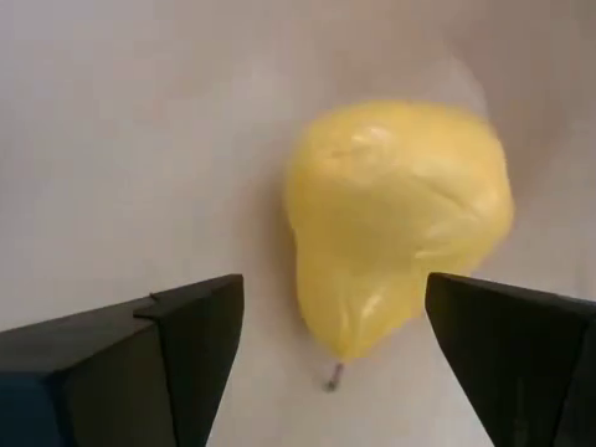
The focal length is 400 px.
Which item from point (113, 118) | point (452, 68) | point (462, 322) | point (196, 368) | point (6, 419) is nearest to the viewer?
point (6, 419)

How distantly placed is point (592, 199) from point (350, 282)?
219 millimetres

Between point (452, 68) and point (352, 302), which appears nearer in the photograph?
point (352, 302)

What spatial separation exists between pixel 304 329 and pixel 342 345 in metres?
0.02

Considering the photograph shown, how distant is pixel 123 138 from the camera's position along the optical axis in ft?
0.47

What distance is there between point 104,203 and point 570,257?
25.7 cm

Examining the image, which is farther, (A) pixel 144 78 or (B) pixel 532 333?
(A) pixel 144 78

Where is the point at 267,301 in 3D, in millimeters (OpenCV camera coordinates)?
(-12, 30, 153)

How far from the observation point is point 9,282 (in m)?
0.12

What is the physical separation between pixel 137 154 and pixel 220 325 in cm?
8.6

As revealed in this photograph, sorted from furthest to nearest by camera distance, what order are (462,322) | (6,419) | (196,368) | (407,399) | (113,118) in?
(407,399) > (113,118) > (462,322) > (196,368) > (6,419)

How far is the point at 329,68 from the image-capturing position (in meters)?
0.20

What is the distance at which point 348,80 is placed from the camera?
0.20 m

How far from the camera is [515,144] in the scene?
0.809ft

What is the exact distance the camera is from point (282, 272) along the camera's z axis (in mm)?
159

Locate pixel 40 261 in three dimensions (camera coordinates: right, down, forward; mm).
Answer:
(-80, 12, 123)

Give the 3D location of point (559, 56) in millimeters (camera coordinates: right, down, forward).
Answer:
(193, -123, 297)

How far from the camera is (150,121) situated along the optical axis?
150 millimetres

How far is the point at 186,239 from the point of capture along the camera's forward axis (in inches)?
5.72

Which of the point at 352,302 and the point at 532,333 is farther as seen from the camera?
the point at 352,302

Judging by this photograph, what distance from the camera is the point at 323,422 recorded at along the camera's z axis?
15.1 cm

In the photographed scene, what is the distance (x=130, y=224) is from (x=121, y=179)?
16mm

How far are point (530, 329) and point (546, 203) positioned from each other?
0.21 m
